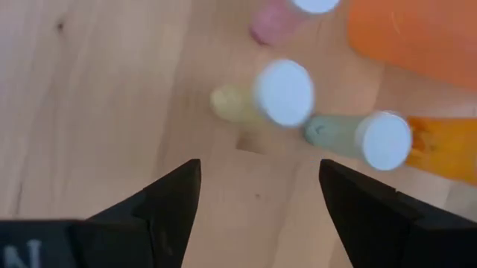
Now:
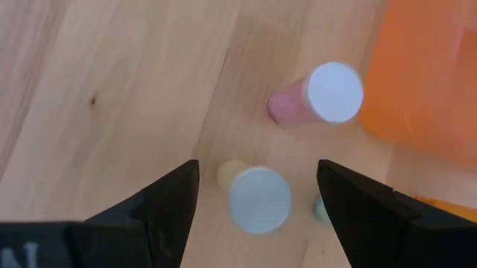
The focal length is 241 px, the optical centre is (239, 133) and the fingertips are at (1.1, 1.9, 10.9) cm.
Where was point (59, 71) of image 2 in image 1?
out of view
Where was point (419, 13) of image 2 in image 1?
out of view
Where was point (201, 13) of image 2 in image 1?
out of view
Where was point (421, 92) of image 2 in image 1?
out of view
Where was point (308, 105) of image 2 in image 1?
[293, 5]
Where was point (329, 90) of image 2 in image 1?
out of view
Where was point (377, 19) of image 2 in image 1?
out of view
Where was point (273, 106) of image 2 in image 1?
[256, 25]
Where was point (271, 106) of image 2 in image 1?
[254, 25]
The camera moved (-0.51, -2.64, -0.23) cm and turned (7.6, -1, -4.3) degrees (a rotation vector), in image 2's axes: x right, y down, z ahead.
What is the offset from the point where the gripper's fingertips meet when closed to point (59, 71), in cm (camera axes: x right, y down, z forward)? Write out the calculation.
Match in image 1: out of view, so can't triangulate
Depth ≈ 13.1 cm
Right of the camera ≈ -9.9 cm
Down from the camera ≈ -3.5 cm
Offset = (right, down, depth) - fingertips = (-9.9, -3.5, 13.1) - (1.1, 1.9, 10.9) = (-11.0, -5.4, 2.2) cm
If I closed now, would that point be between the fingertips? no
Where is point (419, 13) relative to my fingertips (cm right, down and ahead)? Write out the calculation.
Match in image 1: out of view, so can't triangulate
Depth ≈ 14.3 cm
Right of the camera ≈ 10.9 cm
Down from the camera ≈ -7.3 cm
Offset = (right, down, depth) - fingertips = (10.9, -7.3, 14.3) - (1.1, 1.9, 10.9) = (9.8, -9.2, 3.4) cm
If I closed now, would that point be between the fingertips? no
